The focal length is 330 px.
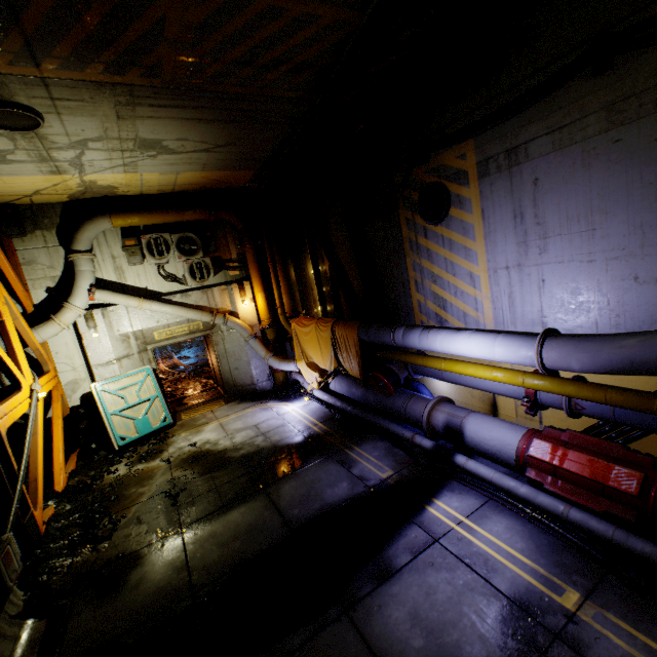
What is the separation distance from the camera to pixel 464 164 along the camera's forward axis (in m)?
5.98

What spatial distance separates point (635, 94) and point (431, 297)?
4300 millimetres

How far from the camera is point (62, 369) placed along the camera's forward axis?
9531 mm

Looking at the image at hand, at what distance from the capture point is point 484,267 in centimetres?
615

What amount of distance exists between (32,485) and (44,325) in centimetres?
426

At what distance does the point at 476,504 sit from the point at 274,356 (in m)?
7.68

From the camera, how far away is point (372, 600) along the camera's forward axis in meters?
3.87

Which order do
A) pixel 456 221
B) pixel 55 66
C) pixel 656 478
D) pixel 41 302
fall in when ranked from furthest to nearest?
pixel 41 302
pixel 456 221
pixel 55 66
pixel 656 478

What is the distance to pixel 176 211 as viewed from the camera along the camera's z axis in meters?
10.1

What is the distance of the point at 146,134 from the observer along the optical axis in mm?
6559

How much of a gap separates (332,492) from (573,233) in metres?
5.67

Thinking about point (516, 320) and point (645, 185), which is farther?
point (516, 320)

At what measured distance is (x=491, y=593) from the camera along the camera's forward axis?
368cm

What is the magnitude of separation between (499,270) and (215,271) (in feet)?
29.5

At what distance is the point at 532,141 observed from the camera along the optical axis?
4957 millimetres

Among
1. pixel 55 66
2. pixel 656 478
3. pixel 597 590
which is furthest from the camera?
pixel 55 66

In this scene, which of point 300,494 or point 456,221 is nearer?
point 300,494

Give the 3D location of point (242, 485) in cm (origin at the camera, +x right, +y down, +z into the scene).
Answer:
(-173, 315, 662)

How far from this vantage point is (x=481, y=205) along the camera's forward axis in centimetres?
589

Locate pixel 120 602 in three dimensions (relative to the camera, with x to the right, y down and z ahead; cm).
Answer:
(-284, 374, 449)

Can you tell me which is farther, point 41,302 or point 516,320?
point 41,302

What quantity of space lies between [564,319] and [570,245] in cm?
114

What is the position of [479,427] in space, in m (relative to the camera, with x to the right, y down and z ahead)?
(2.64, 1.72, 5.72)
